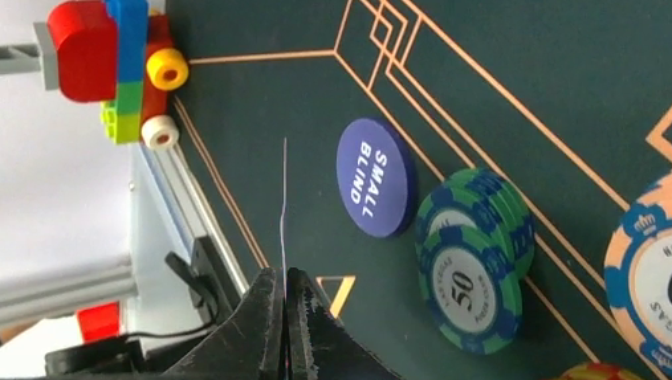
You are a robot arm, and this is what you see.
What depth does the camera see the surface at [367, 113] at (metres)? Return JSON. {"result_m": 0.231}
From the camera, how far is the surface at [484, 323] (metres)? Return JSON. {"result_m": 0.170}
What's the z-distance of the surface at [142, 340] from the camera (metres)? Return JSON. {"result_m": 0.366}
